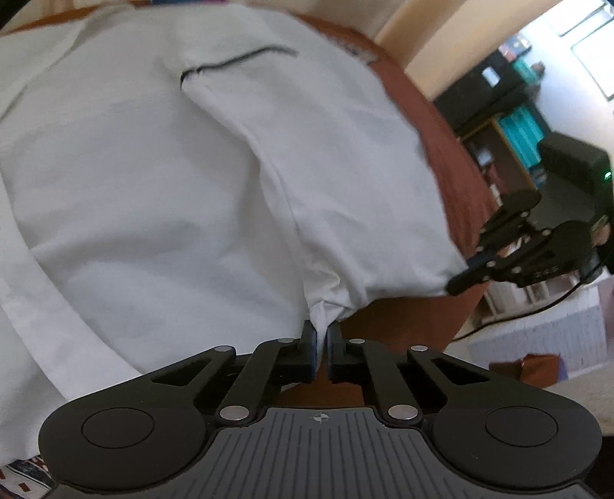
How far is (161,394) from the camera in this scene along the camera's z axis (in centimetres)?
6.5

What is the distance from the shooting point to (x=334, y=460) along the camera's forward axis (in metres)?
0.047

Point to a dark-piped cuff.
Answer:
(234, 61)

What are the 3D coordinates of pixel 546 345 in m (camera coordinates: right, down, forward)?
(1.187, 0.436, 1.097)

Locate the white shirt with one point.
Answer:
(161, 184)

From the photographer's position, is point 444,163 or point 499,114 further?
point 499,114

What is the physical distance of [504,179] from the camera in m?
1.442

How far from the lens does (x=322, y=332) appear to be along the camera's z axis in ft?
0.401

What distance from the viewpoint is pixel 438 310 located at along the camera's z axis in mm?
305

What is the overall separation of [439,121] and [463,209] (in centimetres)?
24.7

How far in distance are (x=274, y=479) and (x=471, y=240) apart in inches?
17.35

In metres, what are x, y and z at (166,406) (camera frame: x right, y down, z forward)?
(-0.039, 0.037, 0.060)

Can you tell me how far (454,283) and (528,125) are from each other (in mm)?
1650

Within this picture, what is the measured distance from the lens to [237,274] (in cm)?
16.7

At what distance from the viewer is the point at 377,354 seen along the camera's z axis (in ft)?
0.291

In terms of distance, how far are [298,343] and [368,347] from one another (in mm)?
26

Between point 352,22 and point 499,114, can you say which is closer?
point 352,22

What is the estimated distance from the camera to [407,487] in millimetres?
39

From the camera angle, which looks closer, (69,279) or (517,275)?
(69,279)
